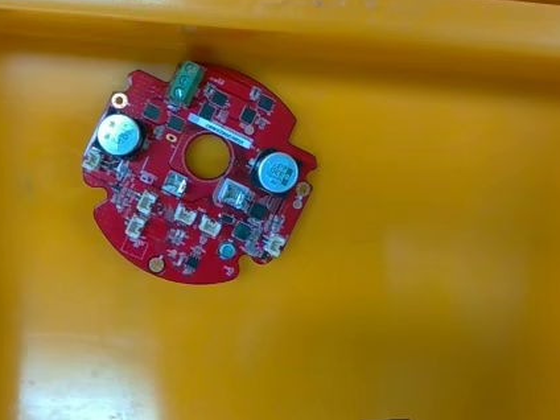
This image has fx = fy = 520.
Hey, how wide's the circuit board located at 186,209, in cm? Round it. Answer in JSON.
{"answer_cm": 9}

